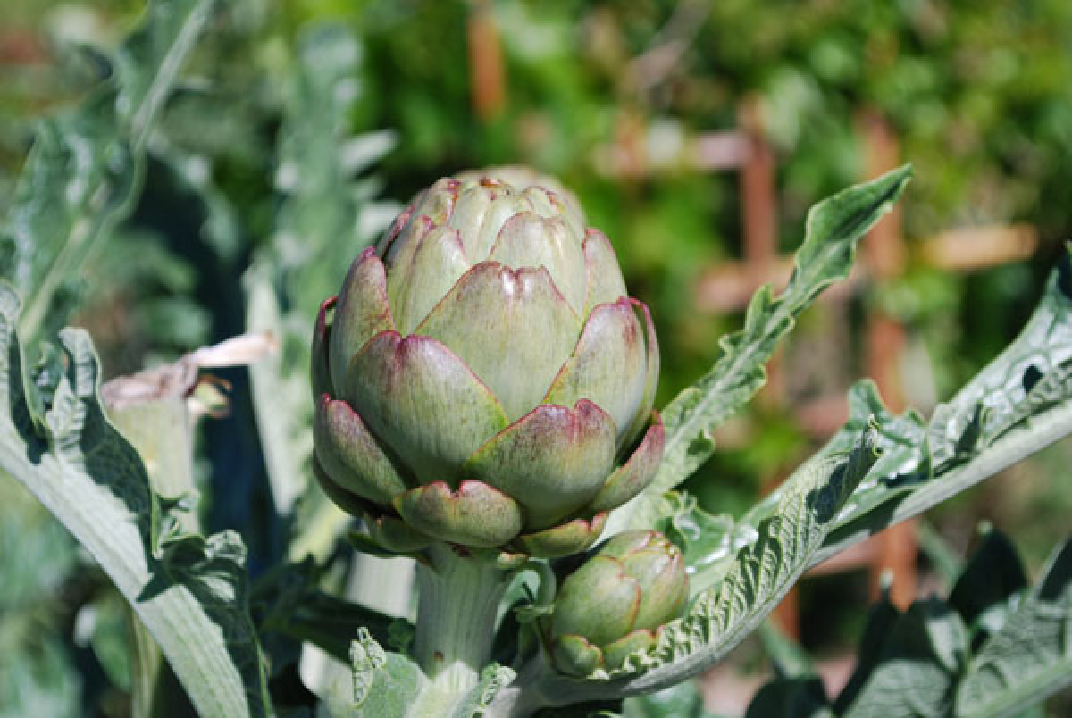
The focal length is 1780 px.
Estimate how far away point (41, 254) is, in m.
0.667
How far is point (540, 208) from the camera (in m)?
0.488
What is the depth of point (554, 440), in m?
0.470
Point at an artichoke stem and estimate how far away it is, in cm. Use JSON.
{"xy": [456, 617], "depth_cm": 52.0}
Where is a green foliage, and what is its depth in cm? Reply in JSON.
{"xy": [772, 325], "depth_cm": 54.9}
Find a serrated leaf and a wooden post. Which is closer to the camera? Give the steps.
Serrated leaf: pixel (731, 593), depth ≈ 50.4 cm
Wooden post: pixel (888, 349), depth ≈ 196.5 cm
Depths: 50.4 < 196.5
Answer: serrated leaf
